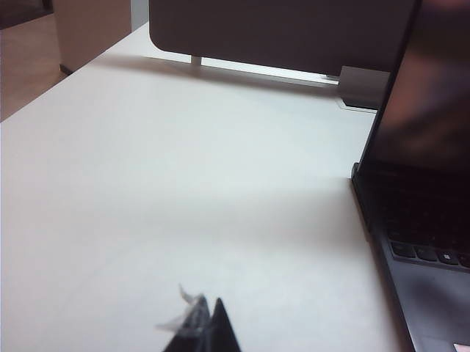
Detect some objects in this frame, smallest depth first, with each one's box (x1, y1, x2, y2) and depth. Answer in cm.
- black laptop: [352, 0, 470, 352]; 39.8 cm
- dark desk divider panel: [149, 0, 414, 76]; 70.3 cm

